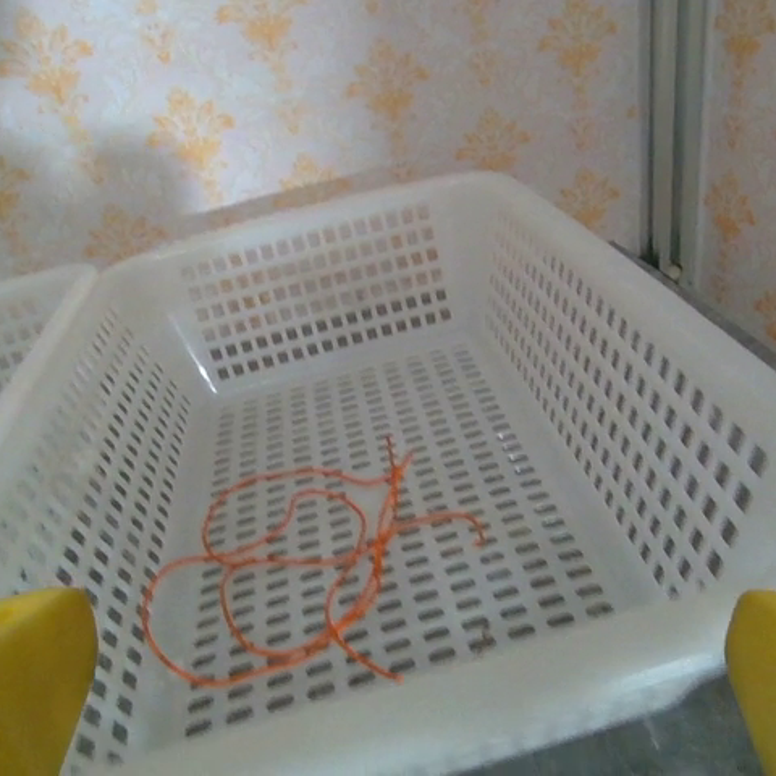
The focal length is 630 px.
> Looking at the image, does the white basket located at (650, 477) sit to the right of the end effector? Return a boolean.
True
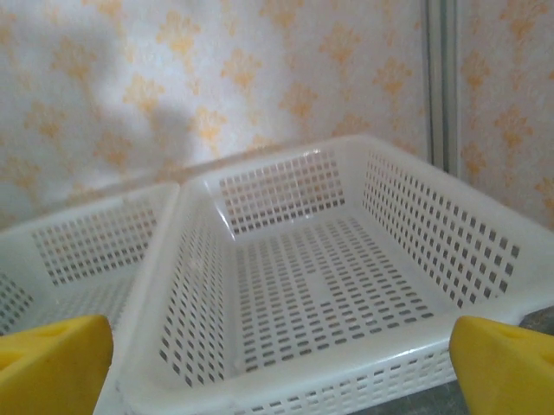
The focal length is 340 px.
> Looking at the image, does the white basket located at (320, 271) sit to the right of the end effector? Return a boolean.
True
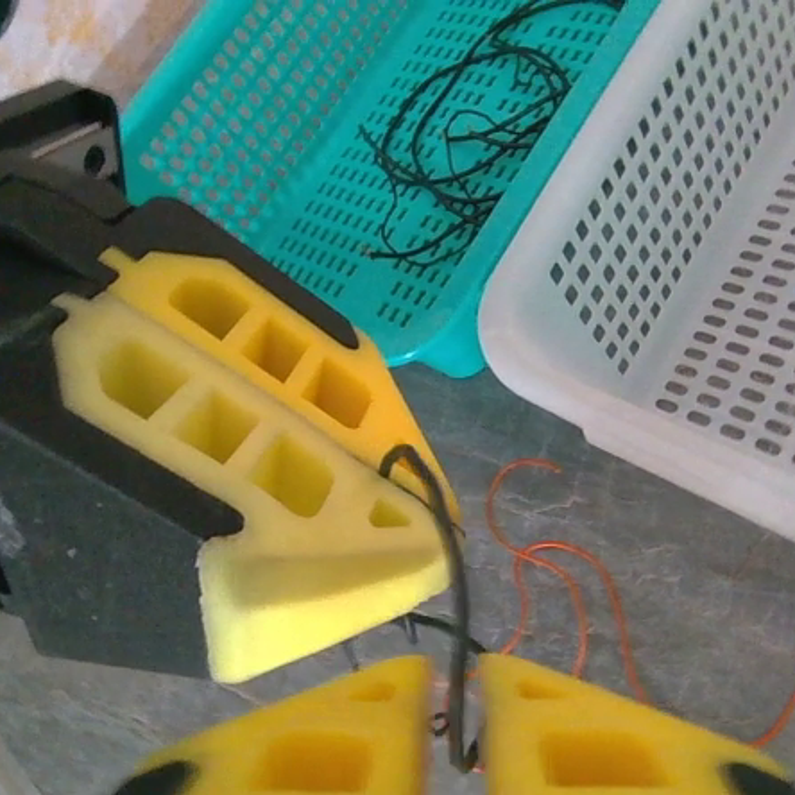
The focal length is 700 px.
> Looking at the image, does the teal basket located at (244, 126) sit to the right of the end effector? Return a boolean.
False
